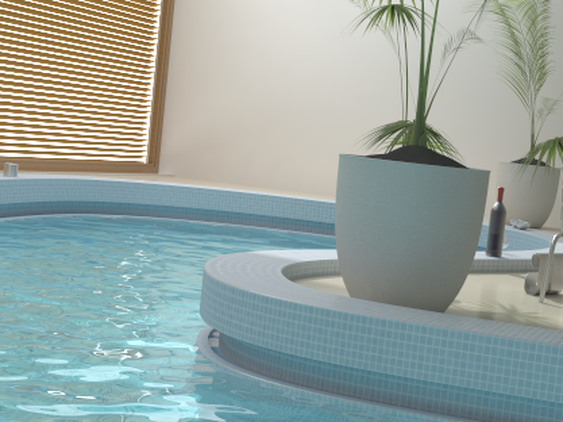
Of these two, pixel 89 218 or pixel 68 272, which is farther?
pixel 89 218

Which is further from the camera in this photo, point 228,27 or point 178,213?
point 228,27

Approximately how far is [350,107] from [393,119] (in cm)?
55

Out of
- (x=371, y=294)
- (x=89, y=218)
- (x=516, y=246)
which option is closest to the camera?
(x=371, y=294)

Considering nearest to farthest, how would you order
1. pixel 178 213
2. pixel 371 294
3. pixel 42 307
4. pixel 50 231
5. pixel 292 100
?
1. pixel 371 294
2. pixel 42 307
3. pixel 50 231
4. pixel 178 213
5. pixel 292 100

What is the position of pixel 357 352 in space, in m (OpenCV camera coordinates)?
(0.28, 0.52, 4.43)

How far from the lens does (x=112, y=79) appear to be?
14.4 meters

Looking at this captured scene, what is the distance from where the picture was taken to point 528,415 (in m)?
4.28

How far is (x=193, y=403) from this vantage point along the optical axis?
4.20m

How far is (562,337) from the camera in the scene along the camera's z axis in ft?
14.2

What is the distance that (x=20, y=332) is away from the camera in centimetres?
522

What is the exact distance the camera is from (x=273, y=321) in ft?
15.2

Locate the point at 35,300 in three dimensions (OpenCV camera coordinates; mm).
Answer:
(-1217, 449, 6078)

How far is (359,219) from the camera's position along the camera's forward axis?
4.96 m

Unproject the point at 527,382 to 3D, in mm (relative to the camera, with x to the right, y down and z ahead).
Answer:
(870, 606, 4180)

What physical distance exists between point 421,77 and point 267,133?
9438 mm

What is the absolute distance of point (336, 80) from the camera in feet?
46.4

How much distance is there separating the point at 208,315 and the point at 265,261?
806 millimetres

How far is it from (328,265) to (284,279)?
1047 millimetres

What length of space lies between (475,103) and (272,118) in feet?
8.30

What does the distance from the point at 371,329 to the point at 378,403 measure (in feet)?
0.93

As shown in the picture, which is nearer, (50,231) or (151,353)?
(151,353)

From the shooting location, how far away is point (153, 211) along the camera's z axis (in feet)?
38.5
